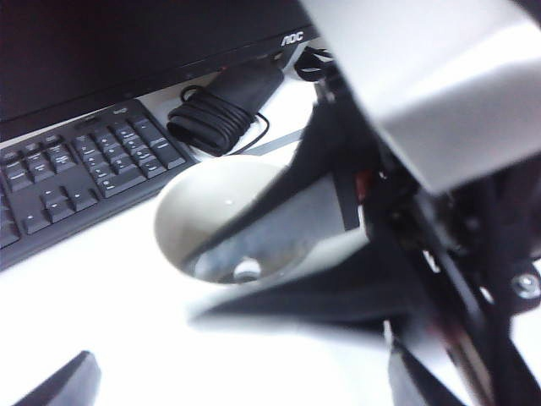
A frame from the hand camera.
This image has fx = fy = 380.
- TCP lateral offset to the black keyboard at (70,177) (centimetres; use signs: + is right): -17.7
- fingertip plane to the black keyboard at (70,177) (centimetres): 24.5
